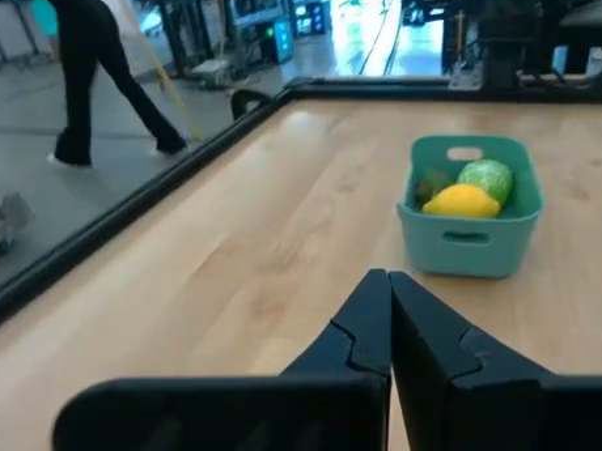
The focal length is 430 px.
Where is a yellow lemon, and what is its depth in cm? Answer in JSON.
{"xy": [462, 201], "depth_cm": 35.2}
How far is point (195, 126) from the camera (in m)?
3.221
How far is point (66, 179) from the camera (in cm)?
254.8
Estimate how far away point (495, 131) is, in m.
0.575
